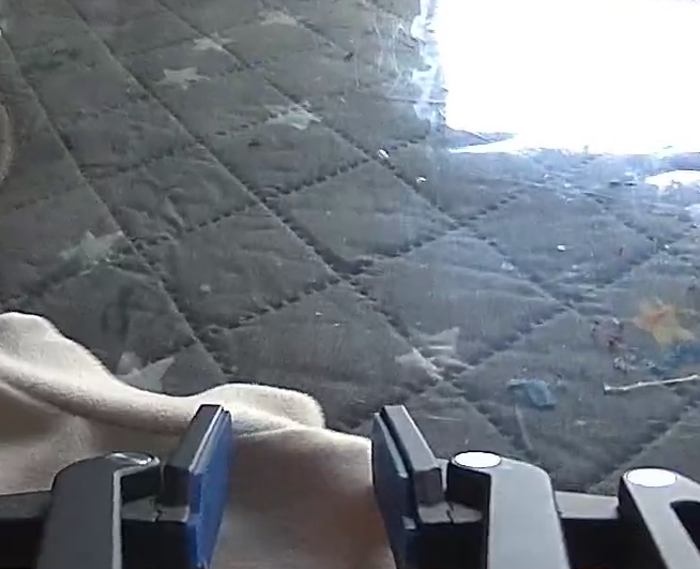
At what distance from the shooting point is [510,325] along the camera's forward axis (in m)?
0.248

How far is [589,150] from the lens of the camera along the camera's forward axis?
331 millimetres

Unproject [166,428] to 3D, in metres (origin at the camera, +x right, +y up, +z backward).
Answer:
(-0.043, -0.035, -0.184)

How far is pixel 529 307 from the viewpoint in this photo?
25.5 centimetres

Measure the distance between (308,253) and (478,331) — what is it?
0.220ft

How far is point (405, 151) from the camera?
0.331 m

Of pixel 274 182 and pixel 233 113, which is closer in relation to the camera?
pixel 274 182

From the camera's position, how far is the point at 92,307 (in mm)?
253

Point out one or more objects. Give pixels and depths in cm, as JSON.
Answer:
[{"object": "table", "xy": [513, 240], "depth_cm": 28.2}]

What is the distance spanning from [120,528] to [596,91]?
0.348 metres

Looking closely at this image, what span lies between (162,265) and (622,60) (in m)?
0.277

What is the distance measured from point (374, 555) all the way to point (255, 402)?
6.8cm

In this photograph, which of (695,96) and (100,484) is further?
(695,96)

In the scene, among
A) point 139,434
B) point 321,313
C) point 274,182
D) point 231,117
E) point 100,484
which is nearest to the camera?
point 100,484

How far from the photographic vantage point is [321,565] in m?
0.158

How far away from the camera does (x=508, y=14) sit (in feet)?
1.485

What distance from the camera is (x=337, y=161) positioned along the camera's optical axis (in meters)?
0.325

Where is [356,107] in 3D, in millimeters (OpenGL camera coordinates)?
(4, 81, -361)
